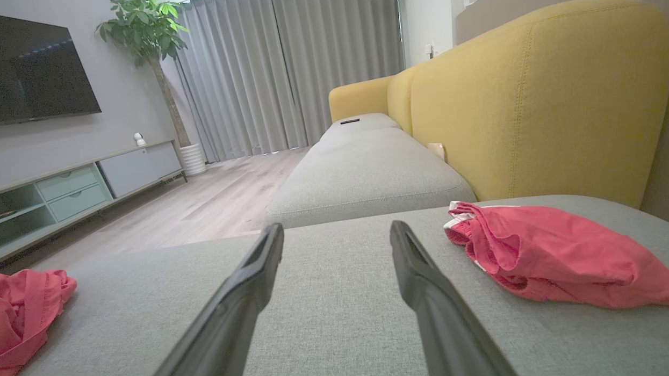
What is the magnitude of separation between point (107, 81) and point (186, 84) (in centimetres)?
126.3

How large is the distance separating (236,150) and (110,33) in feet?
6.166

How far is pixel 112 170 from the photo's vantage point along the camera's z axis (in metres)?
2.137

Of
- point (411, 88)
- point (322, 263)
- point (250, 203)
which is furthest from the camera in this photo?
point (250, 203)

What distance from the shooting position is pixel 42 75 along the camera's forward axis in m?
1.965

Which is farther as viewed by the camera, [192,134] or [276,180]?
[192,134]

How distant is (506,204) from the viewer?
0.454 m

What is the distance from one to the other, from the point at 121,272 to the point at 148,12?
345.1 cm

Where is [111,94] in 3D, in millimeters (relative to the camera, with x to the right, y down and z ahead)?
(-2241, -939, 2656)

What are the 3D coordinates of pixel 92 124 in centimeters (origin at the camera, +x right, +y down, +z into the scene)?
(-222.6, -58.9, 240.4)

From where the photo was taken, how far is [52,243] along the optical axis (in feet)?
6.145

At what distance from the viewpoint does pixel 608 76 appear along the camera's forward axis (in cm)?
46.4

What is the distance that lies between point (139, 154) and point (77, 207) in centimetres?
74.9

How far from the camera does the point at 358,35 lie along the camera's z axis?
344.3cm

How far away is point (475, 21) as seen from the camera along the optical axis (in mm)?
1335

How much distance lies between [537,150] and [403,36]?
3270mm

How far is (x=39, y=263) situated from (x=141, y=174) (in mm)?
1060

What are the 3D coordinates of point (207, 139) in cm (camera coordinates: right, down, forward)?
(-191.6, -72.2, 404.6)

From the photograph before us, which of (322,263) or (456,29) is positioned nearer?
(322,263)

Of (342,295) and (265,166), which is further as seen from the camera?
(265,166)

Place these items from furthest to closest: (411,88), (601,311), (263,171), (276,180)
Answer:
(263,171)
(276,180)
(411,88)
(601,311)

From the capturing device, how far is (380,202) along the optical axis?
2.126 ft

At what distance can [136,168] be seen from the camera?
2376 mm
